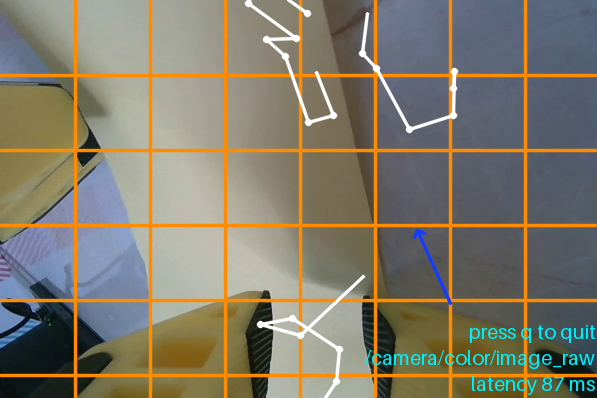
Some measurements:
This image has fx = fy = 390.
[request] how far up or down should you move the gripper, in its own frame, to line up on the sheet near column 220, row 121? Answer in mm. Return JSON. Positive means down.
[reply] {"down_mm": -39}
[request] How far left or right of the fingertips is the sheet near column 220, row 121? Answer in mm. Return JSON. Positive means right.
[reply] {"right_mm": -25}
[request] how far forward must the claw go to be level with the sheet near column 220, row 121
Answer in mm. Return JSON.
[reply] {"value_mm": 22}
